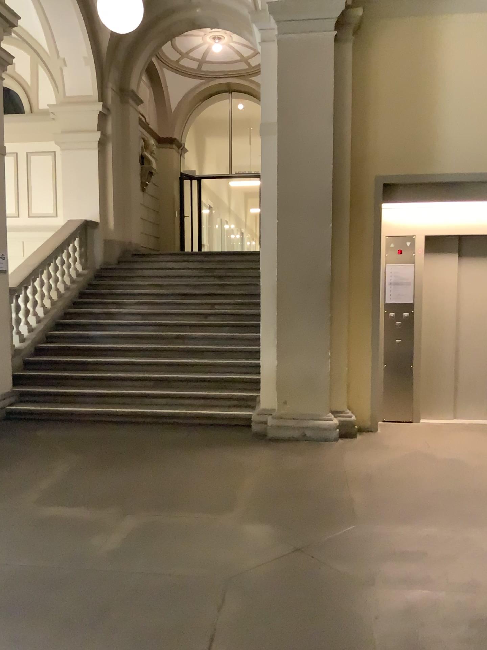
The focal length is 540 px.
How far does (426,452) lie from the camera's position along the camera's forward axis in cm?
493

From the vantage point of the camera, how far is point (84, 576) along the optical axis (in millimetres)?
2891

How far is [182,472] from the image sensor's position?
4445 millimetres

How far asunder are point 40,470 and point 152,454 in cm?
95

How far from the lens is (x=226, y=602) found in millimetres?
2662

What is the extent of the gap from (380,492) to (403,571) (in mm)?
1083

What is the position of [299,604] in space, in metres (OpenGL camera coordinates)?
(0.28, -1.39, -2.64)

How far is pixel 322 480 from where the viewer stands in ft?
14.0

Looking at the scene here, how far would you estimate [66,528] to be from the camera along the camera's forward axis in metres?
3.44

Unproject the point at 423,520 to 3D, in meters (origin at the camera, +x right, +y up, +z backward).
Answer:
(1.19, -1.32, -3.54)

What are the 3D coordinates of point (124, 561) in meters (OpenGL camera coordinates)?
(-0.66, -1.37, -3.05)

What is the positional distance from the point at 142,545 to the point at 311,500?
4.21 feet

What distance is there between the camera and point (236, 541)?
3.28m

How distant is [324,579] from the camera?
286 centimetres

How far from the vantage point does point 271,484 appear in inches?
164
